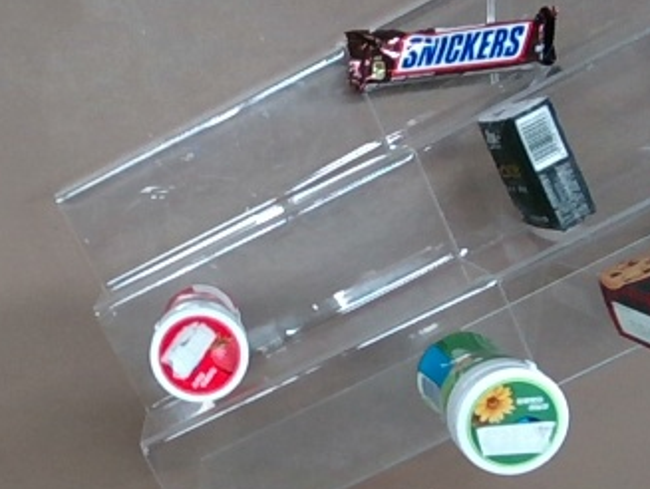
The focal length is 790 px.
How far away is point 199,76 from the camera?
0.540 metres

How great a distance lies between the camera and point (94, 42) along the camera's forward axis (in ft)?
1.740

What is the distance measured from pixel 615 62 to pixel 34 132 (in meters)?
0.395

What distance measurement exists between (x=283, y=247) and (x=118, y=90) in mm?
158

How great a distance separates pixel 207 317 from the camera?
0.396 meters

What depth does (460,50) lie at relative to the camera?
52.2 cm

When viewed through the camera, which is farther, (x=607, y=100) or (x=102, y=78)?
(x=607, y=100)

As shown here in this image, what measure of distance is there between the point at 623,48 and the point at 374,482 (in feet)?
1.137

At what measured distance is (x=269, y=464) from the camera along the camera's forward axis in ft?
1.701

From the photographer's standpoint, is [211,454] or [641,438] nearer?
[211,454]

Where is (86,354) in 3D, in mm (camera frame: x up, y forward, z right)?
(-80, 556, -173)

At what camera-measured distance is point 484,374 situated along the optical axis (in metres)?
0.361

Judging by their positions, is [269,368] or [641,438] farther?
[641,438]

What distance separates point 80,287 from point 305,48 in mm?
228

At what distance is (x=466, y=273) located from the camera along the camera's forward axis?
0.571 m

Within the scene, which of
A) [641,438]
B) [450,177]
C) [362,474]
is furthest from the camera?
[641,438]

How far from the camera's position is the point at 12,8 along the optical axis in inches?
20.51

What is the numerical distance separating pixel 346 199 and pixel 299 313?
0.287 feet

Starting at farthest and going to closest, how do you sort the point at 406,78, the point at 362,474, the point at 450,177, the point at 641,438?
the point at 641,438
the point at 450,177
the point at 406,78
the point at 362,474

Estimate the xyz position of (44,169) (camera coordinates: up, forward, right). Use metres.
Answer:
(0.053, 0.535, -0.195)

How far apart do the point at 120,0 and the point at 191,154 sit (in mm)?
113

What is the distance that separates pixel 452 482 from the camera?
603mm

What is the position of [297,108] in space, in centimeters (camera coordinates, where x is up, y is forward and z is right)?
(9.3, 54.9, -2.0)
